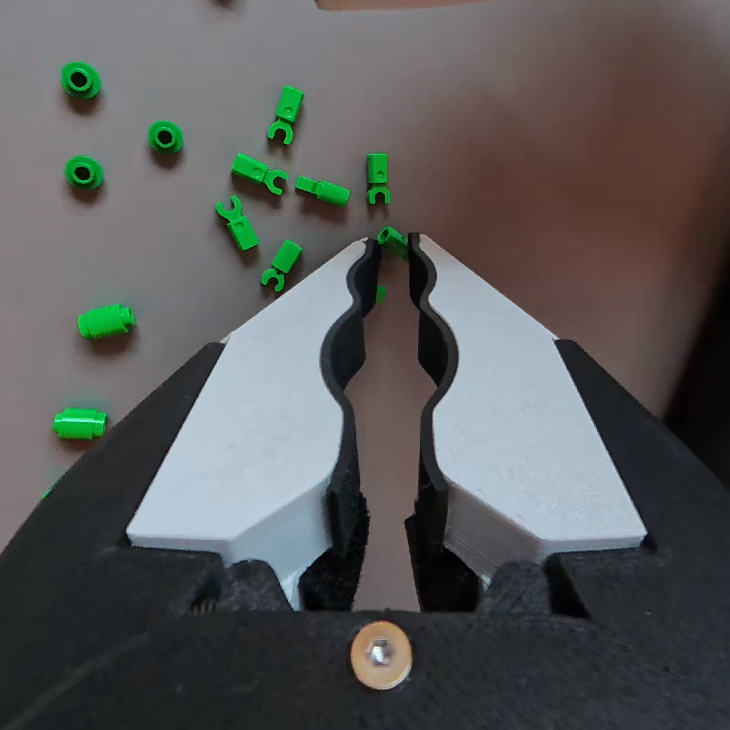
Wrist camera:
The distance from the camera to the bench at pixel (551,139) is 0.15 metres.
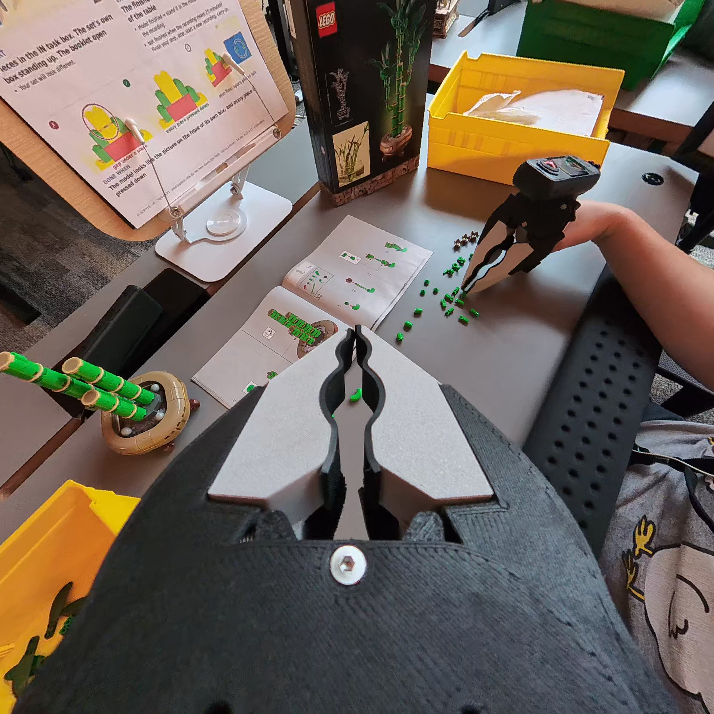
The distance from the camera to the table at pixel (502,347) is 0.42 metres.
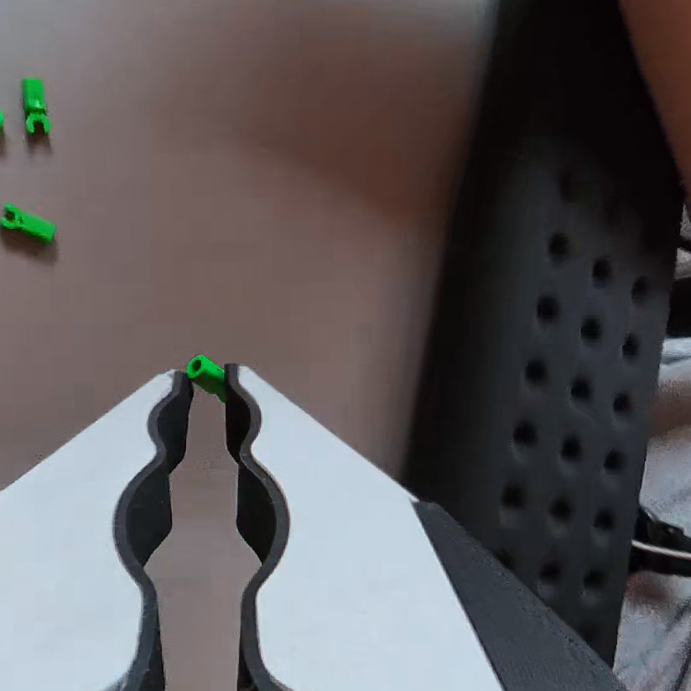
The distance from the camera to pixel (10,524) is 0.08 metres.
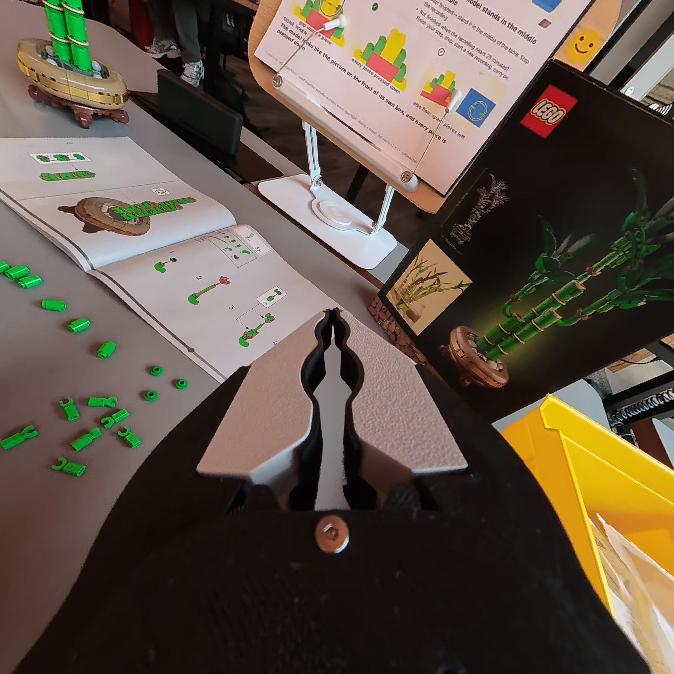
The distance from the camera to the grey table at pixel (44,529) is 0.15 metres.
